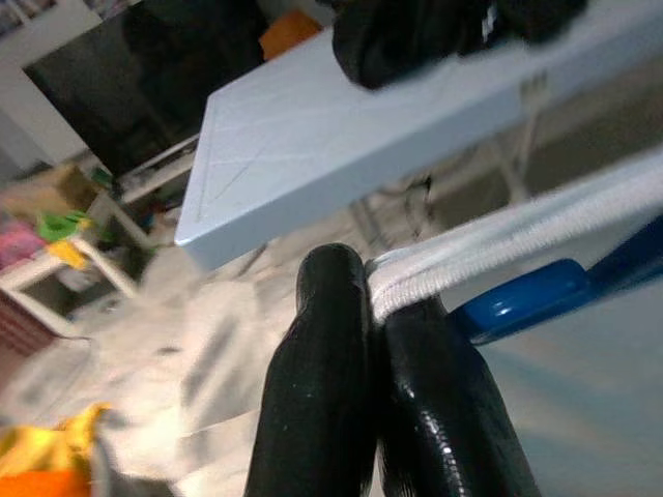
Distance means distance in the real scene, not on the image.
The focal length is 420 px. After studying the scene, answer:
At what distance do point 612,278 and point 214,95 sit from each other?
3.602 ft

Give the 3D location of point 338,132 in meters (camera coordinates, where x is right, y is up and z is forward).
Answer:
(0.006, 0.137, 0.505)

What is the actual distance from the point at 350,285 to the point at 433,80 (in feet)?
1.621

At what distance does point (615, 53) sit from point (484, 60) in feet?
0.425

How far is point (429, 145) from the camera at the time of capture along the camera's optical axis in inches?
17.15

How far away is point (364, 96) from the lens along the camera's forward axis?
55.7 centimetres

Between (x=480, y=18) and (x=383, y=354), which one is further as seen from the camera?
(x=480, y=18)

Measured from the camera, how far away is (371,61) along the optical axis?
51.9cm

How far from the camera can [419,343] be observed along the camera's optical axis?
2.49 inches

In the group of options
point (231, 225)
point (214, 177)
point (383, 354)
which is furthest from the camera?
point (214, 177)

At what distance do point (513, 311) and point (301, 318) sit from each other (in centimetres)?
3.8

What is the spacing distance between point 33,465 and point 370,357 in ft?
2.038

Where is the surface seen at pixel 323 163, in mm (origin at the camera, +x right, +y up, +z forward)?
(-10, 89, 453)

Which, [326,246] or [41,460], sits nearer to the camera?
[326,246]

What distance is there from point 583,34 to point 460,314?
0.490 meters

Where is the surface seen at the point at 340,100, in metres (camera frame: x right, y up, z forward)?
(0.010, 0.202, 0.586)

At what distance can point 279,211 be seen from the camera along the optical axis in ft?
1.442

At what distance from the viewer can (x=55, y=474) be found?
487mm

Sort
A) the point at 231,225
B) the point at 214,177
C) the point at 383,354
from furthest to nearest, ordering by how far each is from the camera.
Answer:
the point at 214,177
the point at 231,225
the point at 383,354

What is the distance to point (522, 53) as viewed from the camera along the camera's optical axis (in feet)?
1.516

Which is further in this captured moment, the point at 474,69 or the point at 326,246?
the point at 474,69

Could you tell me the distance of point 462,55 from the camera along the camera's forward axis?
0.515 m

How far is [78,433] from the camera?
530 millimetres
